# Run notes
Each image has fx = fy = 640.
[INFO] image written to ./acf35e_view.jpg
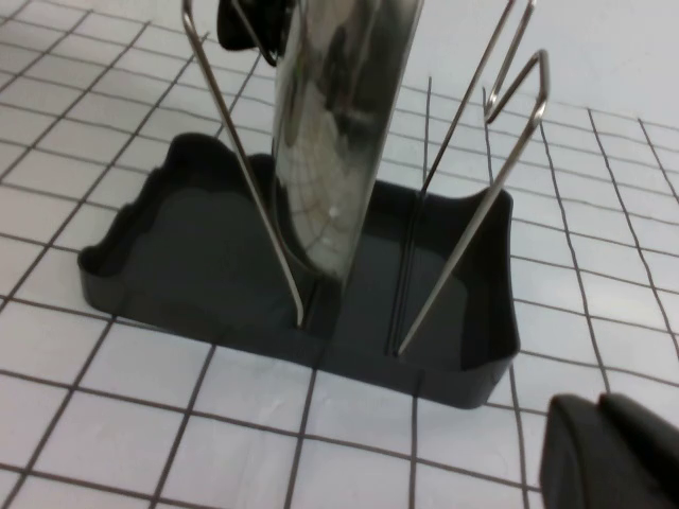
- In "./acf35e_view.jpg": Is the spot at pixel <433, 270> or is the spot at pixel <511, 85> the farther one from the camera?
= spot at pixel <511, 85>
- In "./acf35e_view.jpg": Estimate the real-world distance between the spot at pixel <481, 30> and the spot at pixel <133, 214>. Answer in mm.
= 327
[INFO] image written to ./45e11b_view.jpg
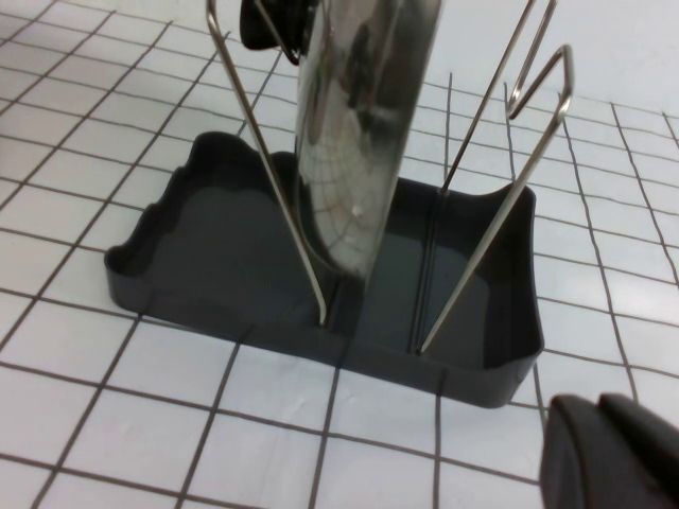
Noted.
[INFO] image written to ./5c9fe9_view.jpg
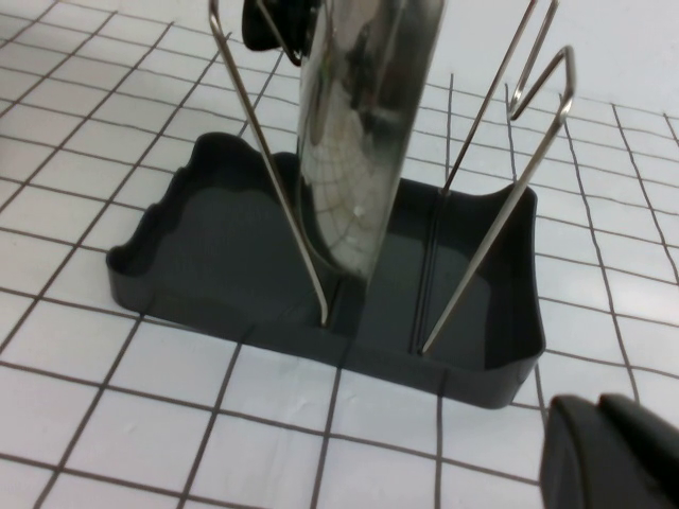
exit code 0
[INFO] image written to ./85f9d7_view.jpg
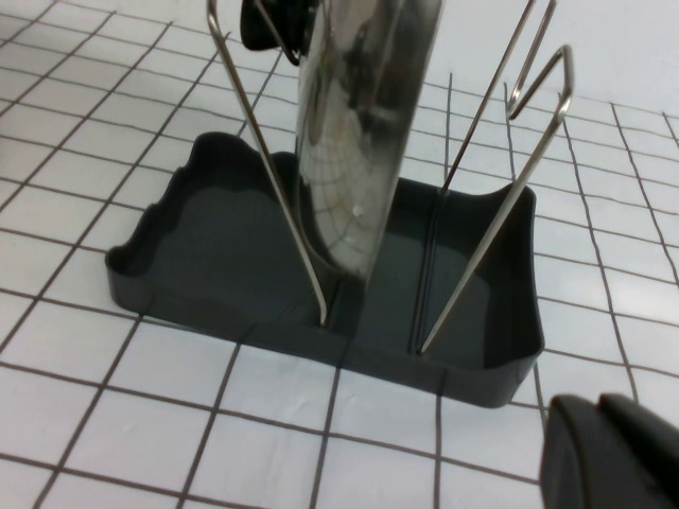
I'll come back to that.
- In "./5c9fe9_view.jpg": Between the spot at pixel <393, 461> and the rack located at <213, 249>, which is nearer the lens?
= spot at pixel <393, 461>
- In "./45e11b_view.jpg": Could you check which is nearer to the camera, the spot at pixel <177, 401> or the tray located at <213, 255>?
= spot at pixel <177, 401>
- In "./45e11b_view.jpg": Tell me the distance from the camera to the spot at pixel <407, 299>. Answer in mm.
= 346
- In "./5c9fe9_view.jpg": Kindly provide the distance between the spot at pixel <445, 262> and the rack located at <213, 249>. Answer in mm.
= 133
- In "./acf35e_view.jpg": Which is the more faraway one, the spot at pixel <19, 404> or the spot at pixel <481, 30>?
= spot at pixel <481, 30>
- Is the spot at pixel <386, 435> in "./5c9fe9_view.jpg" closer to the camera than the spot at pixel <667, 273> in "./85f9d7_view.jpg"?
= yep
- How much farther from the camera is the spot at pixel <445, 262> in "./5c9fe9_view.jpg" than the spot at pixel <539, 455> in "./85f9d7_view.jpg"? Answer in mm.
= 82
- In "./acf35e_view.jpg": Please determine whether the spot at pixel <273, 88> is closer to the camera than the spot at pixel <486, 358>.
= nope
